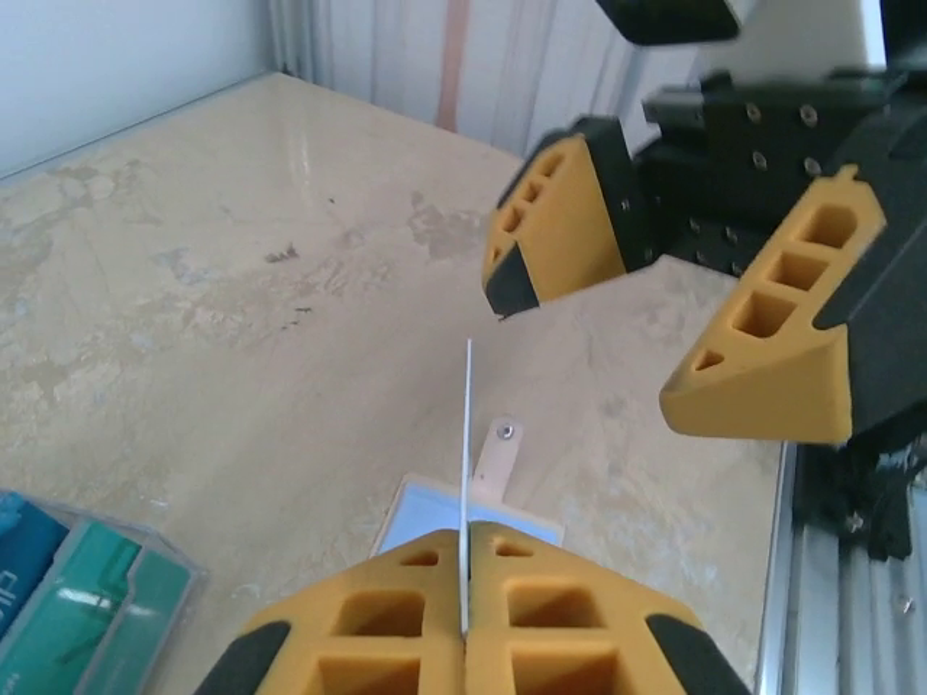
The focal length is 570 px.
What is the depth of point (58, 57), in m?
0.61
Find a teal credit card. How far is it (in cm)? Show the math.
Position in the image: (89, 633)
Endpoints: (32, 597), (150, 661)
Size in pixels = √((150 - 32)² + (661 - 597)²) = 134 px
True size ≈ 6.2 cm
Distance from the camera = focal length · true size / size in pixels = 570 · 6.2 / 134 = 26.4 cm
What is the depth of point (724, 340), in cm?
12.3
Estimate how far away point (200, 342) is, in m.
0.42
